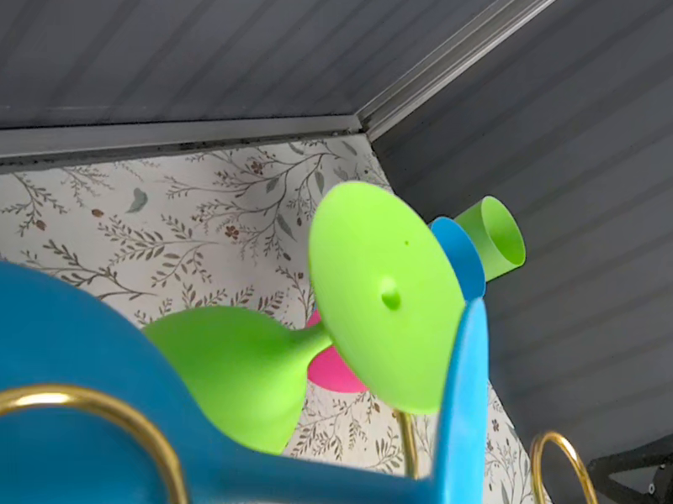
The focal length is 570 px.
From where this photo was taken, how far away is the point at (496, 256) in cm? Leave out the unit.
59.0
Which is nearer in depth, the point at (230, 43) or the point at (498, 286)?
point at (230, 43)
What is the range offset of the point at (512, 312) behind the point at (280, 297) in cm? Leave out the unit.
23.0
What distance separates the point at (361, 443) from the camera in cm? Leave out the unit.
57.6
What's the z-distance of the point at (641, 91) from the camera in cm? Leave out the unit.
65.2
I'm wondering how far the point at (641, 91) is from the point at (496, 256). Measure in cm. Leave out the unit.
29.1
